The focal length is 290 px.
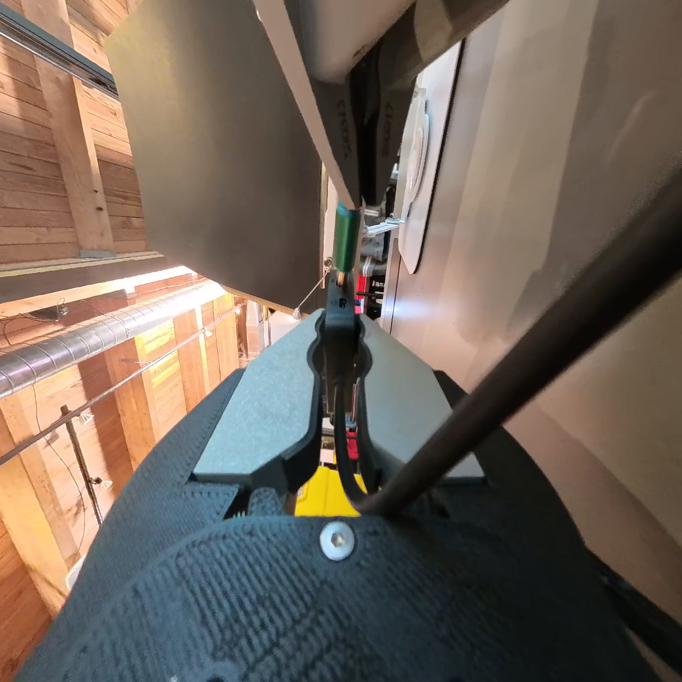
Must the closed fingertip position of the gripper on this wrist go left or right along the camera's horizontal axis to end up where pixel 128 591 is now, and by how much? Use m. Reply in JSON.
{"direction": "left", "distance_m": 0.032}

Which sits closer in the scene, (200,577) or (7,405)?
(200,577)

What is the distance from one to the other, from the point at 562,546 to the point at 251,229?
343 millimetres

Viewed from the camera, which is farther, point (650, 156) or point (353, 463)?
point (353, 463)

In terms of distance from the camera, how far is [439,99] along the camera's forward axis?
0.878 ft

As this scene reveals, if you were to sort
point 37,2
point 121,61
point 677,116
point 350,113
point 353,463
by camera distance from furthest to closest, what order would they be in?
1. point 37,2
2. point 121,61
3. point 353,463
4. point 350,113
5. point 677,116

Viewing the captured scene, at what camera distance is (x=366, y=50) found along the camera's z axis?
0.255ft

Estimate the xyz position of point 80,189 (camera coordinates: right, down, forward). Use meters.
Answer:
(-2.340, -1.356, 2.567)

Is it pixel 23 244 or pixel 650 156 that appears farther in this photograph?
pixel 23 244

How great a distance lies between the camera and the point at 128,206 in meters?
3.294

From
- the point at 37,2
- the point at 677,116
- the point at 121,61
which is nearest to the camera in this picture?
the point at 677,116

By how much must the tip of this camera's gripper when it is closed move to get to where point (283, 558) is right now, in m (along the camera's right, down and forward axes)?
(-0.009, 0.051, -0.105)

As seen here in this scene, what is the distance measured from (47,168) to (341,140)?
3.656 meters

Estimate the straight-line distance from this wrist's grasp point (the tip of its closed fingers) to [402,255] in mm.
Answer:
279

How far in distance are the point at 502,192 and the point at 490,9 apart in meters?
0.081

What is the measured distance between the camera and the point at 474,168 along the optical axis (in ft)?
0.594

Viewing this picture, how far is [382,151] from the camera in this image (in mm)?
108

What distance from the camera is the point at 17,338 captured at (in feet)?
7.243

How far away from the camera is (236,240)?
13.44 inches

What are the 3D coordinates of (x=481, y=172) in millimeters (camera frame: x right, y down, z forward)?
(84, -100, 170)

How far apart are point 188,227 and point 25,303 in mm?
2270

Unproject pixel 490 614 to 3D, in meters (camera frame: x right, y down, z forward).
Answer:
(0.022, 0.040, 0.042)

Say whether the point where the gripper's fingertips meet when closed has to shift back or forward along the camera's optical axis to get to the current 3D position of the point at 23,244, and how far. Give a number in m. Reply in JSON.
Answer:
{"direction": "forward", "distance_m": 2.137}

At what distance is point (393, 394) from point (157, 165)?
1.679 ft

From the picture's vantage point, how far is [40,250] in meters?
2.417

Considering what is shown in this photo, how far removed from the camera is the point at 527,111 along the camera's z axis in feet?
0.418

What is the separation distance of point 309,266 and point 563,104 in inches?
8.64
